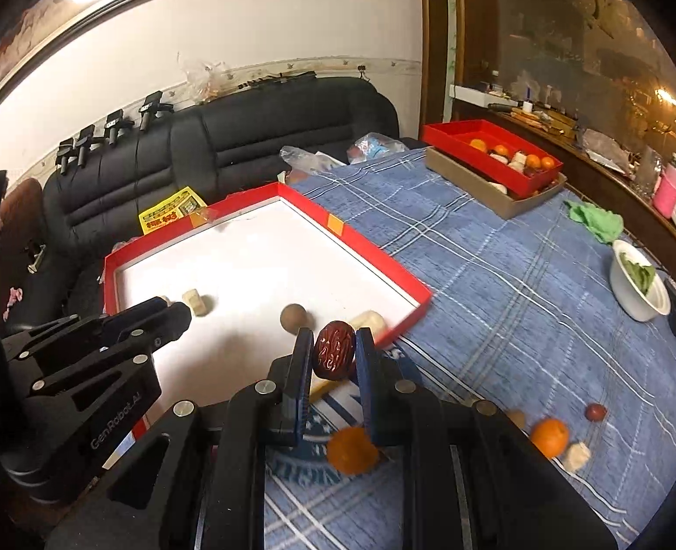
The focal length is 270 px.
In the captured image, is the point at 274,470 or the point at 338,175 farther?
the point at 338,175

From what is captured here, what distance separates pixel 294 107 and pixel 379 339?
1.147m

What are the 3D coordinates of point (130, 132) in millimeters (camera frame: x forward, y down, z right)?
(805, -641, -935)

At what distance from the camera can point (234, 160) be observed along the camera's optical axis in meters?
0.989

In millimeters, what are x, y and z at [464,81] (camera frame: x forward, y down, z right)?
(855, -849, 565)

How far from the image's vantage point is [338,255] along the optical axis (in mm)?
292

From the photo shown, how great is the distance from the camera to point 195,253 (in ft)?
0.938

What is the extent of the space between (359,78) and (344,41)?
0.866ft

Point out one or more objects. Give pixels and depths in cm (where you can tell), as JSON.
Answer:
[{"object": "white bowl", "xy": [641, 309]}, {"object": "brown box", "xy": [475, 180], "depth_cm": 37.9}, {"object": "small dark red fruit", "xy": [595, 411]}, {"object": "yellow packet", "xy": [173, 213], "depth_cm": 79.3}, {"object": "tabletop", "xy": [488, 268], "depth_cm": 28.0}, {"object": "black sofa", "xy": [249, 132], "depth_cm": 97.1}]

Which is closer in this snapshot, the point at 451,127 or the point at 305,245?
the point at 305,245

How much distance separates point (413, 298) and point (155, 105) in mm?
1278

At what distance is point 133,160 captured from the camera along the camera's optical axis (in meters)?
0.805

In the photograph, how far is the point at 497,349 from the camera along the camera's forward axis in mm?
208

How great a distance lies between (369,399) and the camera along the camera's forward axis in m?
0.073

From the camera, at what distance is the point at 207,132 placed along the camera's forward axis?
90.5cm

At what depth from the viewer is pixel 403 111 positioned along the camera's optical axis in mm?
1355

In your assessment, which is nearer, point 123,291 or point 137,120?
point 123,291

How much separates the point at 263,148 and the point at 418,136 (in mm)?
889
